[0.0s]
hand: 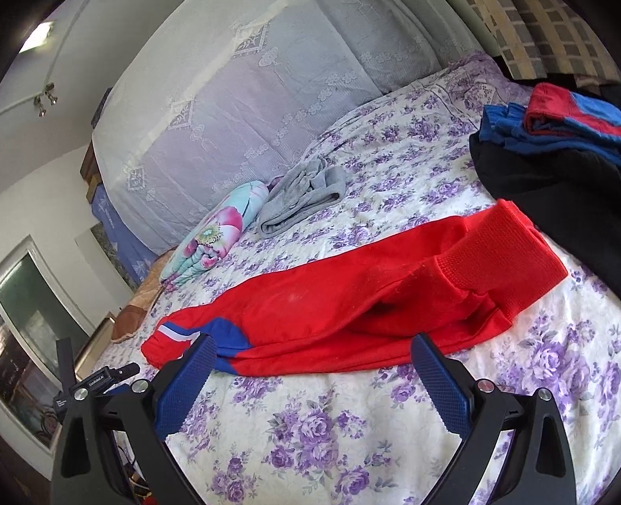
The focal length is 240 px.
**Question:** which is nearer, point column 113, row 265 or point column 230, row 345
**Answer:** Point column 230, row 345

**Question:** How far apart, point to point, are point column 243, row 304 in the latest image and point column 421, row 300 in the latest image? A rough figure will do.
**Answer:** 27 cm

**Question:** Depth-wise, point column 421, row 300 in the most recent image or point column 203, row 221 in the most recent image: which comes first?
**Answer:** Point column 421, row 300 in the most recent image

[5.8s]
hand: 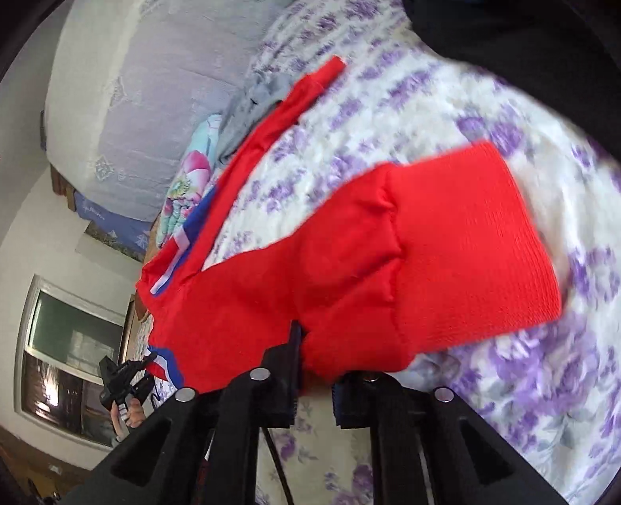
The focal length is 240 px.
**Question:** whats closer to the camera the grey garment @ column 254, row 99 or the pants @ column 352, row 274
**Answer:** The pants

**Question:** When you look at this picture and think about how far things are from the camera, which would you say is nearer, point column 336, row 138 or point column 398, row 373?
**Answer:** Point column 398, row 373

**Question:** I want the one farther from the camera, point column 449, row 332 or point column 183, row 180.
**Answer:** Point column 183, row 180

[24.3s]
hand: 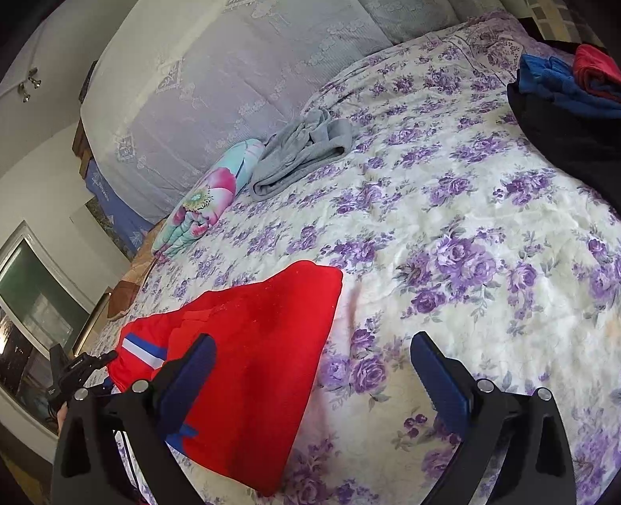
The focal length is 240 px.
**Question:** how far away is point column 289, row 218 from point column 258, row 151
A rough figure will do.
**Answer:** 60 cm

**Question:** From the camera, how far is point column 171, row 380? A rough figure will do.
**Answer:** 7 cm

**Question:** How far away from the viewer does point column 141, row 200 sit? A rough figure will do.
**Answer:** 111 cm

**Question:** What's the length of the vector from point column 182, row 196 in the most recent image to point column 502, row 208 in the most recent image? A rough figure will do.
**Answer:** 127 cm

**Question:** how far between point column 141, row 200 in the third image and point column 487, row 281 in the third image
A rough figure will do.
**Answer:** 148 cm

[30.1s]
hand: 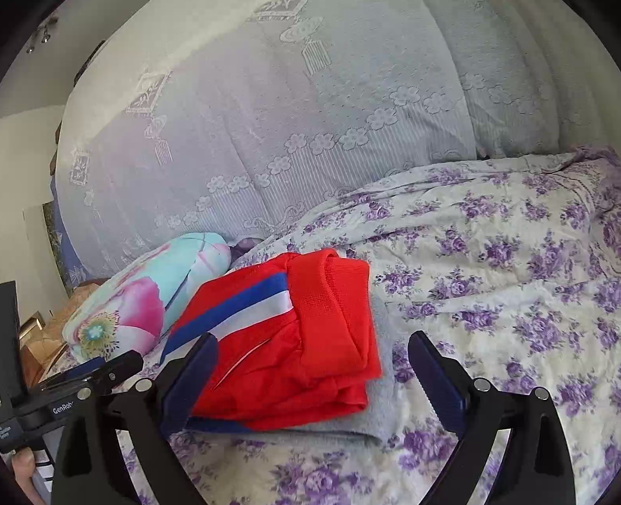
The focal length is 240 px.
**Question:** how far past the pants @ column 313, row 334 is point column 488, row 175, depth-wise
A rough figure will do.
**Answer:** 14 cm

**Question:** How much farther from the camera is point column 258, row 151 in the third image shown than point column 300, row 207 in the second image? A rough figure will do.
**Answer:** 62 cm

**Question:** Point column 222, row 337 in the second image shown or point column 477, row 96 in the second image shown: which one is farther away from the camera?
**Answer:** Point column 222, row 337 in the second image shown

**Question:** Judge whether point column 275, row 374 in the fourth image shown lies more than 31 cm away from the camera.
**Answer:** No

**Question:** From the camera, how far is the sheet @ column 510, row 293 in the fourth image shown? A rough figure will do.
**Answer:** 22 cm

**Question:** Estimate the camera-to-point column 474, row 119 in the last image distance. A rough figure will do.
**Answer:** 31 cm

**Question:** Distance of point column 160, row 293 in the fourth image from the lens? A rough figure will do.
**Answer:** 39 cm

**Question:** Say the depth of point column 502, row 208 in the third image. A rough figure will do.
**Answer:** 13 cm

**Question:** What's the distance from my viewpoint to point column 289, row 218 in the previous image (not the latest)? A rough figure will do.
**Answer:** 34 cm

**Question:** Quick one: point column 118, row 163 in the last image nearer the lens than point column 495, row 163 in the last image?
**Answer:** No

